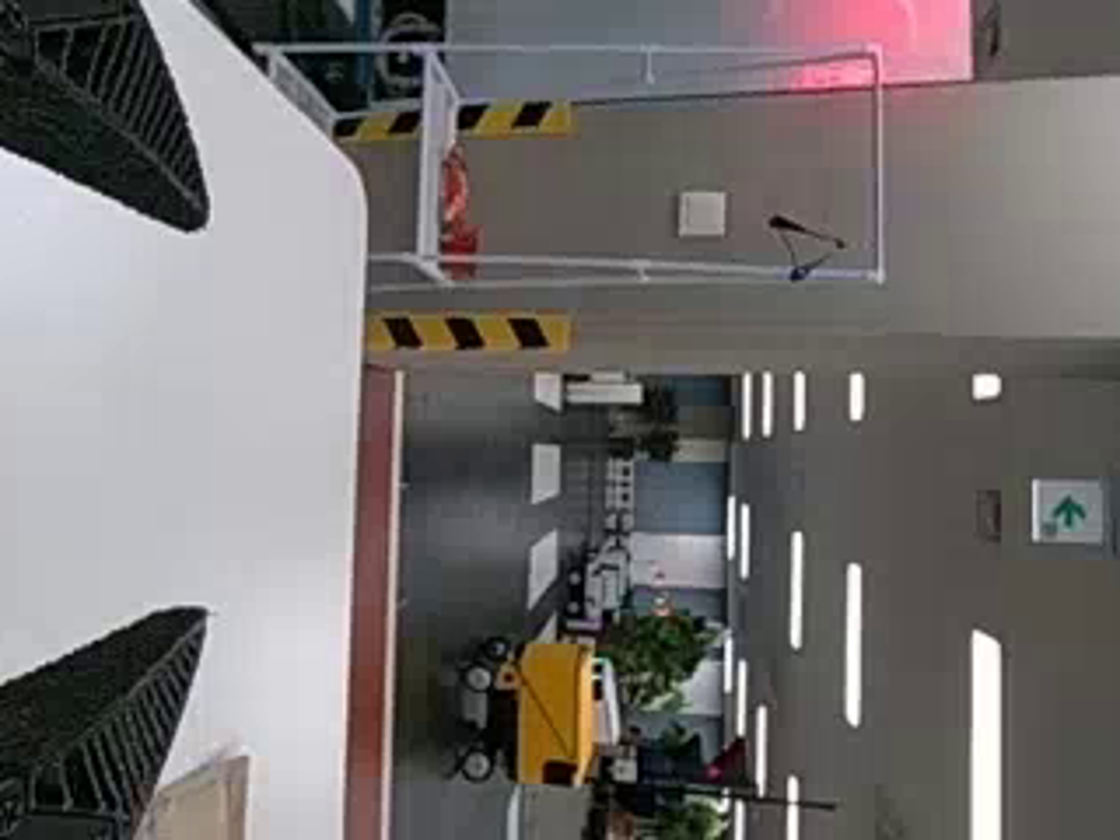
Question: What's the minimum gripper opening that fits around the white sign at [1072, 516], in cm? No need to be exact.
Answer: Roughly 25 centimetres.

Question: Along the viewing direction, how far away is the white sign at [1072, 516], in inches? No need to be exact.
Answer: Depth: 107 inches.

